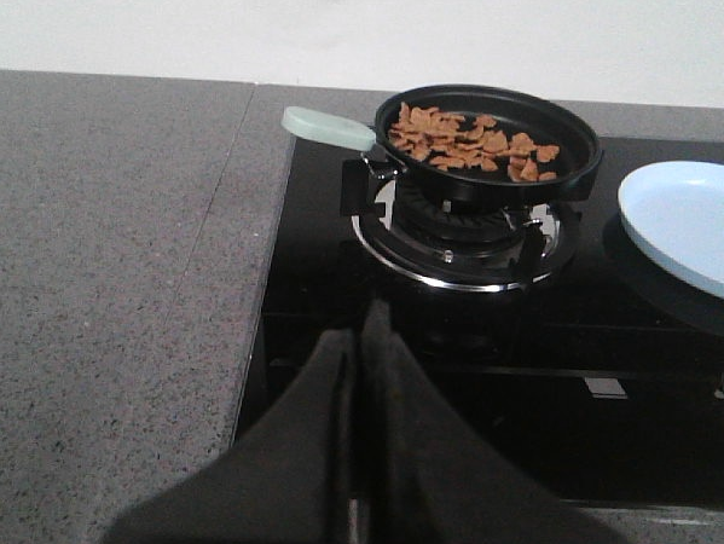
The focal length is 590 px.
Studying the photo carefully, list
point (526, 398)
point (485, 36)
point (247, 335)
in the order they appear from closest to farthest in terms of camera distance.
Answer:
point (526, 398), point (247, 335), point (485, 36)

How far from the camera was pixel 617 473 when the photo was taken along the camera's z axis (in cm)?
32.1

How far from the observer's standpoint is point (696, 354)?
15.30 inches

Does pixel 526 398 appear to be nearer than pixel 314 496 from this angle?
No

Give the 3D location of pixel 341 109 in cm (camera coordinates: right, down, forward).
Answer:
(-2.3, -18.0, 64.9)

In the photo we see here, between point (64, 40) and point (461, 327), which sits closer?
point (461, 327)

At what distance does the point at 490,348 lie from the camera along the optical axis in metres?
0.384

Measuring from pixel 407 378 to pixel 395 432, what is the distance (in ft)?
0.056

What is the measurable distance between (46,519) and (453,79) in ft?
1.916

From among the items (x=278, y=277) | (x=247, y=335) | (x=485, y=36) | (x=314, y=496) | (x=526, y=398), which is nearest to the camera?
(x=314, y=496)

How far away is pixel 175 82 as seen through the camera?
68.2 cm

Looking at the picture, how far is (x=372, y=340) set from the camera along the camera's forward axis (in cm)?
12.1

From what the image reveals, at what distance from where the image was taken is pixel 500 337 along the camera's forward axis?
1.285ft

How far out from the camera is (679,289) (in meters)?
0.437

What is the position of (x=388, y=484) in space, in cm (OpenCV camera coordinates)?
(0.3, 2.7, 7.9)

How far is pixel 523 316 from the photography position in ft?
1.336

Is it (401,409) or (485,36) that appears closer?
(401,409)

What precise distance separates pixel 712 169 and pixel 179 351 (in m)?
0.478

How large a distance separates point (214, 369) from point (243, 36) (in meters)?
0.434

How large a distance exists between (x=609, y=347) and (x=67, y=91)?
0.602 metres

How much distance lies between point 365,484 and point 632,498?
0.271 m

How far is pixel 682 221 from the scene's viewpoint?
0.491 m

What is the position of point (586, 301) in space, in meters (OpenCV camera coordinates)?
(0.159, 0.021, 0.422)
